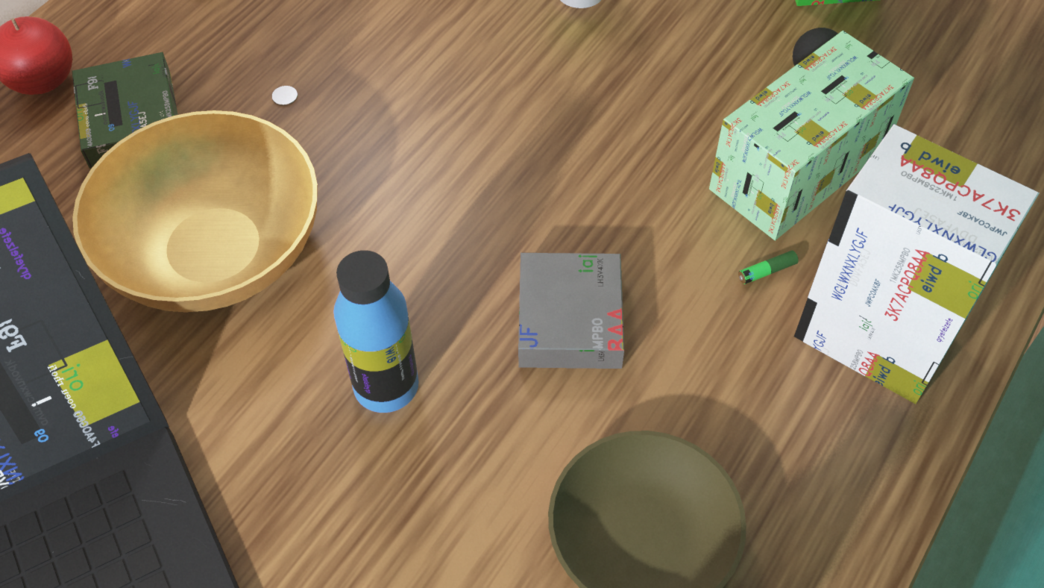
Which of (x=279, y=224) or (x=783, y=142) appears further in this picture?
(x=279, y=224)

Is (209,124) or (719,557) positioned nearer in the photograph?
(719,557)

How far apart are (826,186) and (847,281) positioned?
147 millimetres

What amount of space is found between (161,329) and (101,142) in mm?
166

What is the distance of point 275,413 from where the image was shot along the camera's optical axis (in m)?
0.776

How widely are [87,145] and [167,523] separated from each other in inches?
12.46

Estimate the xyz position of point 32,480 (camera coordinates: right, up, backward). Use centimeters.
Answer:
(-30.9, -11.8, -73.2)

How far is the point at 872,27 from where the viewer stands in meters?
0.976

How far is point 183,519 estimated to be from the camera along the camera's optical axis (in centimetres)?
72.1

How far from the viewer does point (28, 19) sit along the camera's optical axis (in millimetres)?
908

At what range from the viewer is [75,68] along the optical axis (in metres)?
0.955

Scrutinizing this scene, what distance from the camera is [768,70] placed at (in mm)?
949

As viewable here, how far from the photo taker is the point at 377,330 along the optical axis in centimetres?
69.5

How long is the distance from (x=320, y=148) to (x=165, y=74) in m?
0.138

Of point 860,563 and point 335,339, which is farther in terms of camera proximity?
point 335,339

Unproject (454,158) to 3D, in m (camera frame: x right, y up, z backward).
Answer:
(-0.052, 0.105, -0.899)

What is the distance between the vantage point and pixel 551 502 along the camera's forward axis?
0.709 m
